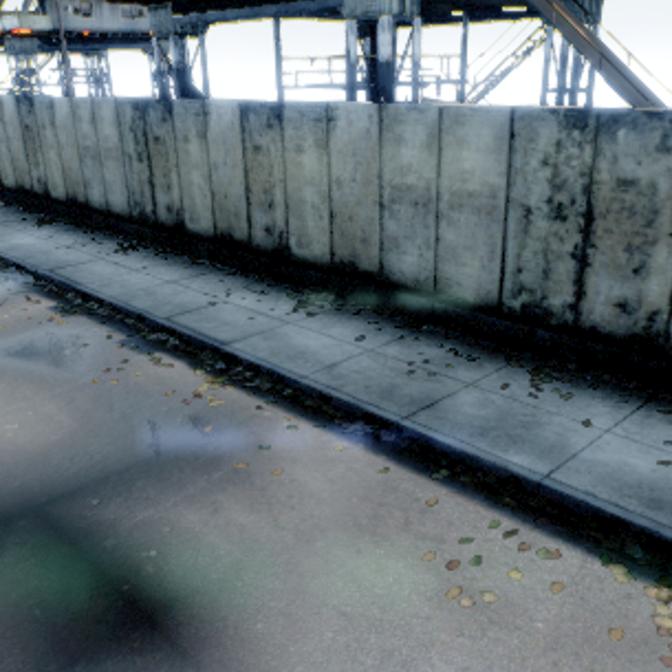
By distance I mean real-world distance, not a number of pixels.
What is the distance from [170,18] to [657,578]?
2227cm

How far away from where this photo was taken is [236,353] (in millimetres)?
10724

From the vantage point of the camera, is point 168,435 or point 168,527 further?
point 168,435

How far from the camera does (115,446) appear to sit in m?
8.52

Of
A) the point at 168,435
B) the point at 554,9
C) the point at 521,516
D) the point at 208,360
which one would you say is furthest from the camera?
the point at 554,9

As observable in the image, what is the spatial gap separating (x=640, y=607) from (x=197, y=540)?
13.1 feet

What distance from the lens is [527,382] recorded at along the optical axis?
9.51 meters

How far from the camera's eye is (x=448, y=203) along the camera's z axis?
1085 cm

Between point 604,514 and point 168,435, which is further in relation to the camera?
point 168,435

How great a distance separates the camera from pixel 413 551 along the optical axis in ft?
21.4

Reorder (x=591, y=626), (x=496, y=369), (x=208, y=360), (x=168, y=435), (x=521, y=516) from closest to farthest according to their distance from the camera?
(x=591, y=626) < (x=521, y=516) < (x=168, y=435) < (x=496, y=369) < (x=208, y=360)

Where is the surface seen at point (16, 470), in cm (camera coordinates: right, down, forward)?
(-367, 156, 804)

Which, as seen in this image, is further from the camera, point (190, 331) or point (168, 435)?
point (190, 331)

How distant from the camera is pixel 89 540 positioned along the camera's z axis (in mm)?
6776

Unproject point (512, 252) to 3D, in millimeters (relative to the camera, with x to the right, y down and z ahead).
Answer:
(2552, -1192, 10254)

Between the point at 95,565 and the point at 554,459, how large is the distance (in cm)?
480

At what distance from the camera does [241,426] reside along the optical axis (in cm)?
893

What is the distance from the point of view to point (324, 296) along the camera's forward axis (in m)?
13.2

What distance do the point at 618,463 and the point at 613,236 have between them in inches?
123

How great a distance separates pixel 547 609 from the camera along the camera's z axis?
578 cm

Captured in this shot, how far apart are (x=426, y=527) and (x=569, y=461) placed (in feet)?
6.10

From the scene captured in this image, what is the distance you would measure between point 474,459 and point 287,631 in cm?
308

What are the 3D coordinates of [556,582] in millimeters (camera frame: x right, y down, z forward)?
(1920, 2158, 6074)
